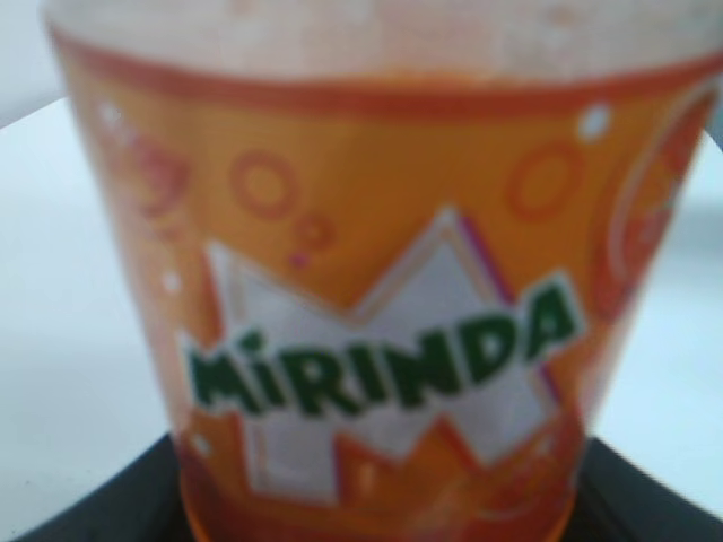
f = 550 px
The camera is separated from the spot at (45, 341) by 0.26 m.
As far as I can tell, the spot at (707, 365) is 0.24 m from the camera.
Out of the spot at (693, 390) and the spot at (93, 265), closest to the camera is the spot at (693, 390).
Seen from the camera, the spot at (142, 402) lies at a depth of 0.23 m.
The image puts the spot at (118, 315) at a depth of 0.27 m.
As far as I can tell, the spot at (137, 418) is 0.23 m from the camera.
